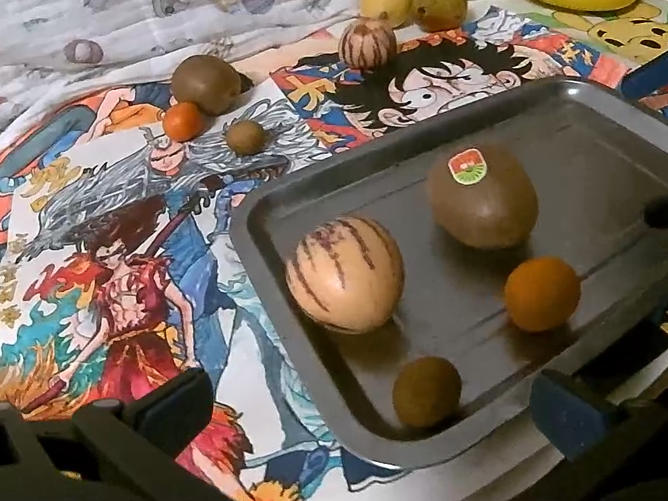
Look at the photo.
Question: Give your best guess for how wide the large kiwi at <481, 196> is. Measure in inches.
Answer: approximately 2.2 inches

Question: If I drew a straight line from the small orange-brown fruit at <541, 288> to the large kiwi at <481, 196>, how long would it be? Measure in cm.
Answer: approximately 5.8 centimetres

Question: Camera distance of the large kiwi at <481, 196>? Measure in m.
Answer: approximately 0.243 metres

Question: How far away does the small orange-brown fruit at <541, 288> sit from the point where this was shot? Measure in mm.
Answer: approximately 211 millimetres

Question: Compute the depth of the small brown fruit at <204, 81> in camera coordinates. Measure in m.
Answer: approximately 0.381 metres

